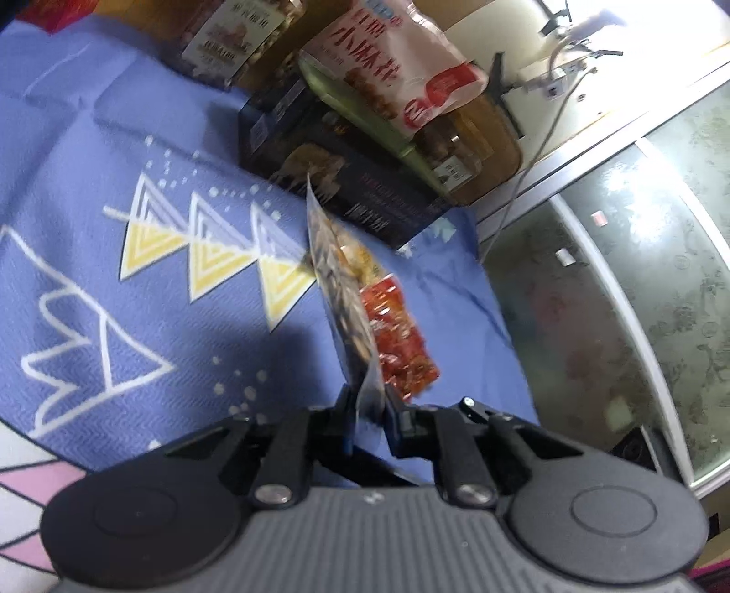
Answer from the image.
How much farther than the point at (211, 514) is the point at (527, 96) from the camera?
44.1 centimeters
Am I right that the point at (166, 545) is closer to the camera than the point at (651, 195), or not?
Yes
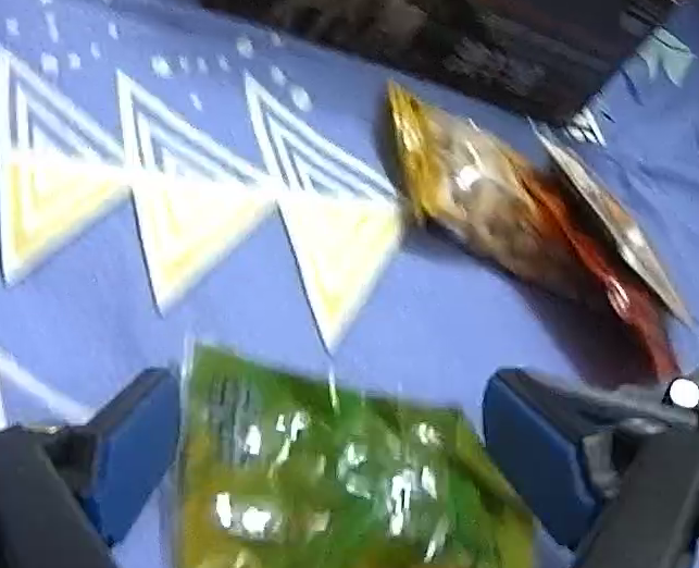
Am I right that the point at (12, 266) is closer to the camera than the point at (90, 124), or not?
Yes
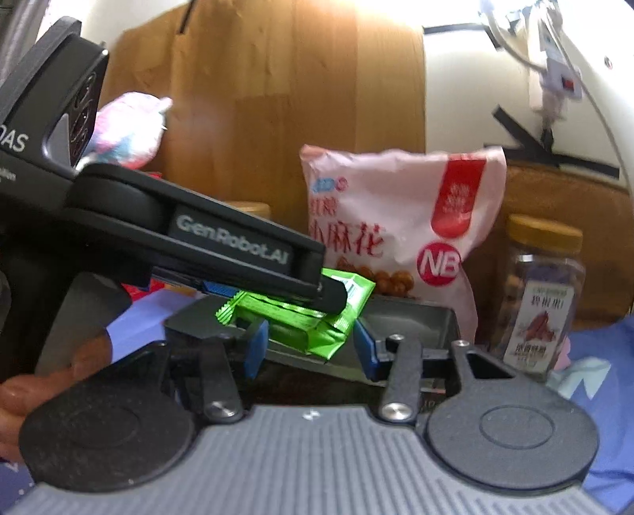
Am I right that the point at (163, 48) is closer to the camera than the point at (244, 321), or not?
No
